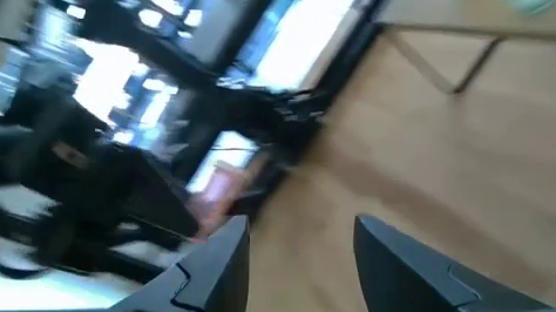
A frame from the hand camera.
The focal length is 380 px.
**Please determine whether point [446, 103] is closer to the camera than point [551, 190].**
no

**Estimate how far from the lens point [441, 67] is. Measure in cm.**
around 50.7 cm

**how far between point [435, 276] and point [54, 204]
Measure in cm.**
around 29.1 cm

**Looking at this photo, what's the depth of point [435, 276]? Measure in cm.**
around 6.9 cm

**Would point [330, 86] be more than 100 cm from the camera in this shot?**
no

**What's the spatial distance between point [330, 86] and point [298, 214]? Measure in cm.**
around 24.0 cm

**Quick one: point [298, 214] nearer the lens than point [54, 204]?**
no

